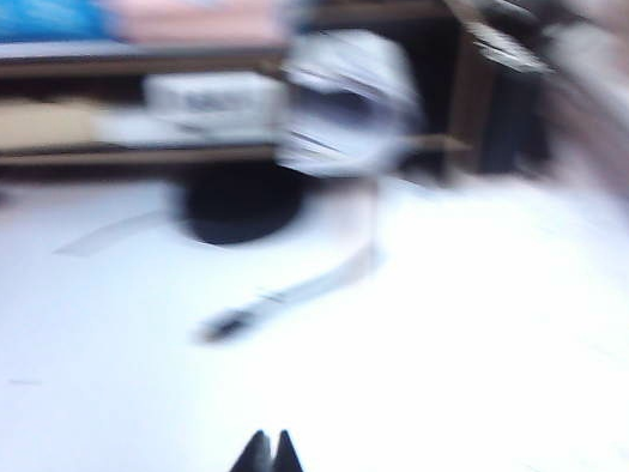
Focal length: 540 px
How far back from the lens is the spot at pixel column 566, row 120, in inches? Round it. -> Close to 20 inches.
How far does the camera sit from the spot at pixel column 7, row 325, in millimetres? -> The spot at pixel column 7, row 325 sits about 312 millimetres away.
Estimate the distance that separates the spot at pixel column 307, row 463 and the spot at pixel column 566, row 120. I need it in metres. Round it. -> Estimated: 0.41 metres.
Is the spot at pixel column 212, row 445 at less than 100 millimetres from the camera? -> no
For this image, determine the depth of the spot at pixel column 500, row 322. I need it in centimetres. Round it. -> About 29 centimetres from the camera.
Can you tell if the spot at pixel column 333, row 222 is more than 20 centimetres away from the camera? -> yes
